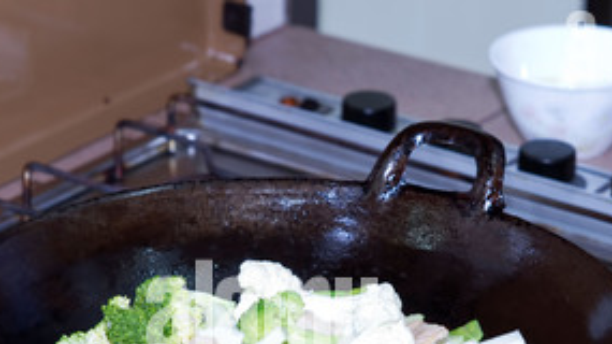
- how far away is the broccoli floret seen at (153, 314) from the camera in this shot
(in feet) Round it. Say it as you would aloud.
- Four feet
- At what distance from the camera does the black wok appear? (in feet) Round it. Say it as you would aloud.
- Four feet
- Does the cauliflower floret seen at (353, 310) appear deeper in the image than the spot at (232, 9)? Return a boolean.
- False
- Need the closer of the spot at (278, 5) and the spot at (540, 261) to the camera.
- The spot at (540, 261)
